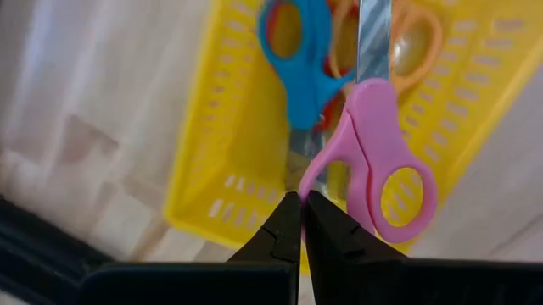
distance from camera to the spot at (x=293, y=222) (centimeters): 8
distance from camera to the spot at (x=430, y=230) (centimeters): 19
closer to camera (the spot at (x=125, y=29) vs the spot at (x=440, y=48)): spot at (x=440, y=48)
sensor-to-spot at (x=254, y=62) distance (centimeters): 15
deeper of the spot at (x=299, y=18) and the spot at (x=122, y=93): spot at (x=122, y=93)
